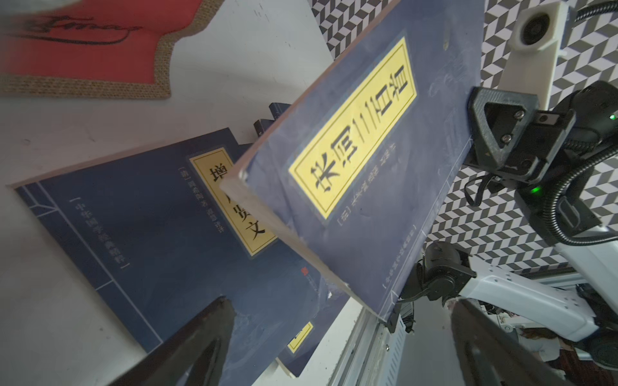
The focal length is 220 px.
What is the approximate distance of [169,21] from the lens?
0.498ft

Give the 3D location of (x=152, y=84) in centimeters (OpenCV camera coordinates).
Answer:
(-14.8, -9.5, 18.8)

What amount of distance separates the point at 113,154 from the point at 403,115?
8.48 inches

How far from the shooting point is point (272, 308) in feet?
0.628

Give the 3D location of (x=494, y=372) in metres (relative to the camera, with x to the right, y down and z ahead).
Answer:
(0.060, 0.056, 0.074)

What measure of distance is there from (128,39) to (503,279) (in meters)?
0.534

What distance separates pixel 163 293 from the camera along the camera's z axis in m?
0.144

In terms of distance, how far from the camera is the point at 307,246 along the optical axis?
8.8 centimetres

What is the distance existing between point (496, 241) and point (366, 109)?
79.4 centimetres

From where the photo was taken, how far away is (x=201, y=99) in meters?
0.240

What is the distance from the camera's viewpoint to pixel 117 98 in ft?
0.591

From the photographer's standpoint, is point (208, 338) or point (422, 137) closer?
point (208, 338)

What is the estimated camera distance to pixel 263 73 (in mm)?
349

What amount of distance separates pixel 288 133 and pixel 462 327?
0.322 ft

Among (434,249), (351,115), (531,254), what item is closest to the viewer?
(351,115)

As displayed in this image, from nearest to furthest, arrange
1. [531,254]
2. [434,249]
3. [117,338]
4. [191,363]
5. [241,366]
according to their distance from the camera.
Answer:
[191,363]
[117,338]
[241,366]
[434,249]
[531,254]

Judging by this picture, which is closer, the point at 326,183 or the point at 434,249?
the point at 326,183

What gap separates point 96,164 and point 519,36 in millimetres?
360

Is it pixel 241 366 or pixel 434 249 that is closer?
pixel 241 366

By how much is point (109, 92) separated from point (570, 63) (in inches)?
30.91

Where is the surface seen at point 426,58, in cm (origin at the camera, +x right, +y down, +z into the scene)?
(6.2, -7.9, 12.8)

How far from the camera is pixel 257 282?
188 millimetres

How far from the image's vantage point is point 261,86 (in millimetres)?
334
